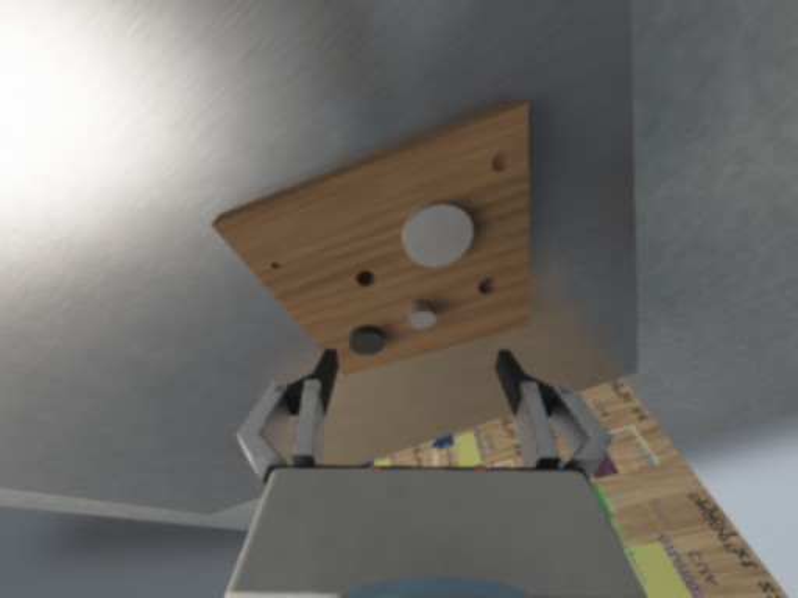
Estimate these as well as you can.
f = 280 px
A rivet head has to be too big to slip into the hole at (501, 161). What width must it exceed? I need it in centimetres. 1 cm.
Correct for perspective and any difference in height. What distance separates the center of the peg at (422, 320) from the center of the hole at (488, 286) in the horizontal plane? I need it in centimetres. 6 cm.
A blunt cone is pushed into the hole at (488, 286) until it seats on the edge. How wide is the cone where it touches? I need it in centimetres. 2 cm.
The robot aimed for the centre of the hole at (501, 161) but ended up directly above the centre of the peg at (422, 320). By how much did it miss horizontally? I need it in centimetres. 13 cm.
